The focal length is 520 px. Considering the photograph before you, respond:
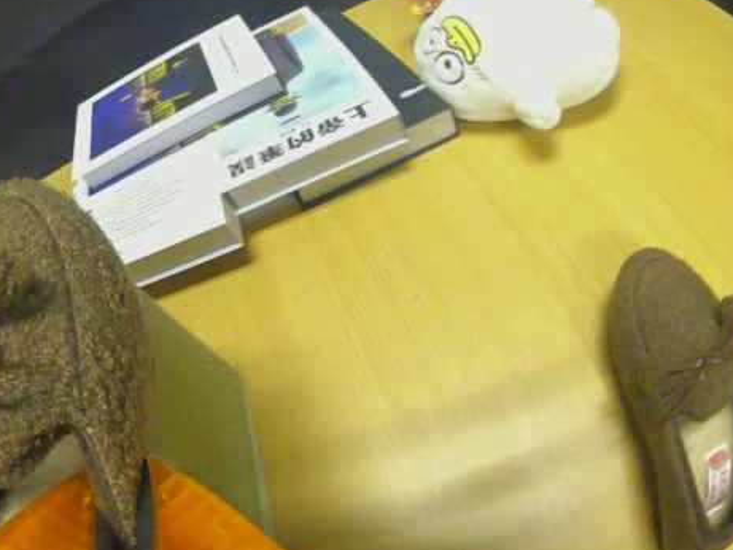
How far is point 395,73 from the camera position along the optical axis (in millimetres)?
490

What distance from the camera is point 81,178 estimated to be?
0.46 meters

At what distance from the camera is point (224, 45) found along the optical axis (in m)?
0.51

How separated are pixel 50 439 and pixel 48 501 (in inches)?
0.76

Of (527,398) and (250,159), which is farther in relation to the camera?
(250,159)

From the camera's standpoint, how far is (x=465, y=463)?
1.097 feet

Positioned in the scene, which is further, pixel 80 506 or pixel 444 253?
pixel 444 253

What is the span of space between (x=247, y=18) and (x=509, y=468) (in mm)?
728

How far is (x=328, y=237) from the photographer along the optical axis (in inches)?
17.96

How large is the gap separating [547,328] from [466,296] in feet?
0.23

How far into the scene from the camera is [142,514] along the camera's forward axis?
0.10 meters

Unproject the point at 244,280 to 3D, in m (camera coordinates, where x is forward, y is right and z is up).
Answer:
(0.456, -0.109, -0.006)

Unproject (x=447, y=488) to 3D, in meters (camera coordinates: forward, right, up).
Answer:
(0.328, 0.069, -0.159)

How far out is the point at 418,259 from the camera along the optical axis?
16.67 inches

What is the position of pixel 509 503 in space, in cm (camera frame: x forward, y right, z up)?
(31.2, 11.4, -16.5)

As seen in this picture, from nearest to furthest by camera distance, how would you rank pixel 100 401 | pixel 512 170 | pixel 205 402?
pixel 100 401 < pixel 205 402 < pixel 512 170

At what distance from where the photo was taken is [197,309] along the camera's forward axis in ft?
1.49

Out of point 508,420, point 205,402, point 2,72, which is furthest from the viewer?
point 2,72

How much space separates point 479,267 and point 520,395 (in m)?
0.12

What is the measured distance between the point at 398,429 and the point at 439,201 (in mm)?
213

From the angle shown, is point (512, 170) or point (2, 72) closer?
point (512, 170)

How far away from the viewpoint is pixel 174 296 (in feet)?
1.53

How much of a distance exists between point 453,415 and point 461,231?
16.4 cm
